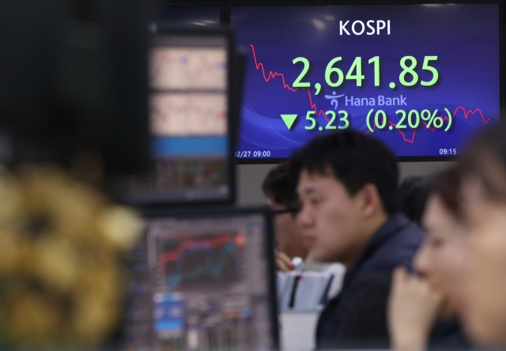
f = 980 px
Looking through the camera, the blurred monitor @ (189, 119) is about 1.98 m away.
